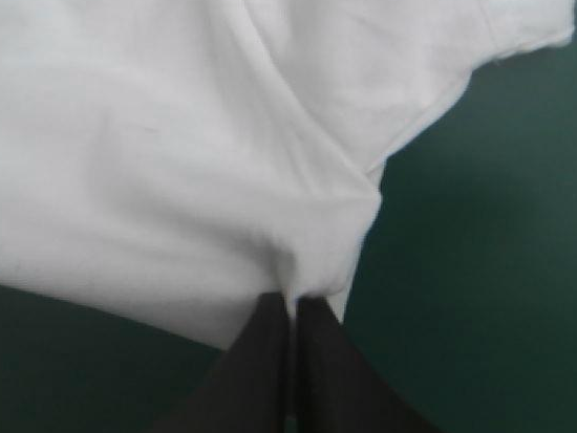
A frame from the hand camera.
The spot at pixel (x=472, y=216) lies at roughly 14.7 centimeters from the camera.
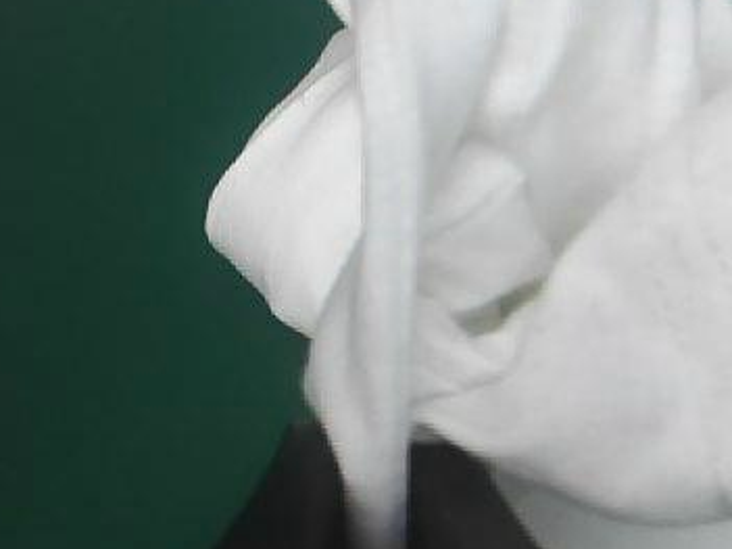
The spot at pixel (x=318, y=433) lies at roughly 11.3 centimeters from the camera.
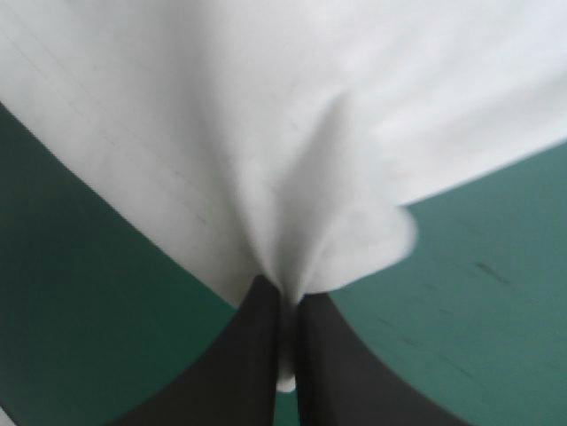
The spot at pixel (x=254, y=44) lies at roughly 15.0 centimeters from the camera.
